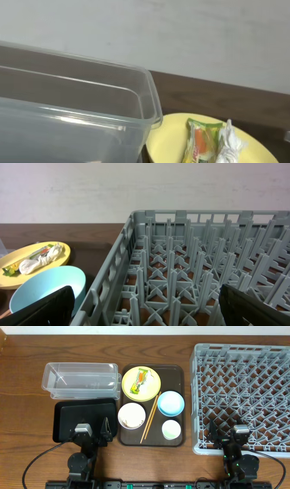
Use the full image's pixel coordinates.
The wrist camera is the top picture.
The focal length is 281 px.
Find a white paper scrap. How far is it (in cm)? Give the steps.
Position in the image: (229, 161)
Opposite edges: (218, 150), (239, 154)
Size in pixels = sqrt((239 - 218)^2 + (154 - 150)^2) = 21 px
Physical size ≈ 2.7 cm
Depth = focal length * physical size / size in pixels = 281 * 2.7 / 21 = 36.1 cm
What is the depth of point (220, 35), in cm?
59.0
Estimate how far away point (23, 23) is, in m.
0.576
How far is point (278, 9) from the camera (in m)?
0.565
